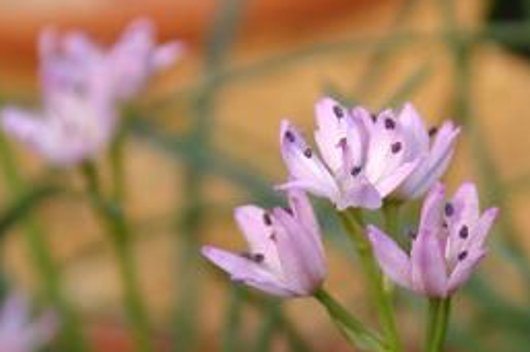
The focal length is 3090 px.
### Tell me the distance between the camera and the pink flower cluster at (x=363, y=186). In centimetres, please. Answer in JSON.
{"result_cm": 33.4}

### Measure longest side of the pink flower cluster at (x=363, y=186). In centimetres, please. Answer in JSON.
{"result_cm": 3.0}

